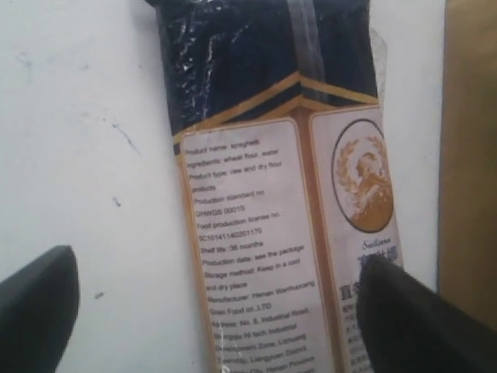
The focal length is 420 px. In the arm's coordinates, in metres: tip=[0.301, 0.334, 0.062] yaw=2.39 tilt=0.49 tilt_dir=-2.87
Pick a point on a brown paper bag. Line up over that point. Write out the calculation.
Brown paper bag: pixel (468, 193)
Spot straight below the gripper: (194, 269)
Offset right in the image ≈ 0.129 m
Offset up in the image ≈ 0.032 m
Image right, in the arm's axes = (cos(yaw), sin(yaw)) = (cos(2.39), sin(2.39)) = (-0.731, 0.683)
Image up, in the arm's axes = (-sin(yaw), cos(yaw)) = (-0.683, -0.731)
Move = offset right × image right + offset up × image up = 0.129 × (-0.731, 0.683) + 0.032 × (-0.683, -0.731) = (-0.116, 0.065) m
Goal = tip + move = (0.301, 0.334) + (-0.116, 0.065) = (0.185, 0.399) m
Distance to move = √((-0.116)² + 0.065²) = 0.133 m
Lined up to begin with (within 0.02 m)? 0.133 ≥ 0.02, so no
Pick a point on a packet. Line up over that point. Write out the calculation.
Packet: pixel (279, 149)
Spot straight below the gripper: (194, 269)
Offset right in the image ≈ 0.028 m
Offset up in the image ≈ 0.045 m
Image right, in the arm's axes = (cos(yaw), sin(yaw)) = (cos(2.39), sin(2.39)) = (-0.731, 0.683)
Image up, in the arm's axes = (-sin(yaw), cos(yaw)) = (-0.683, -0.731)
Move = offset right × image right + offset up × image up = 0.028 × (-0.731, 0.683) + 0.045 × (-0.683, -0.731) = (-0.051, -0.014) m
Goal = tip + move = (0.301, 0.334) + (-0.051, -0.014) = (0.250, 0.320) m
Distance to move = √((-0.051)² + (-0.014)²) = 0.053 m
Lined up to begin with (within 0.02 m)? 0.053 ≥ 0.02, so no
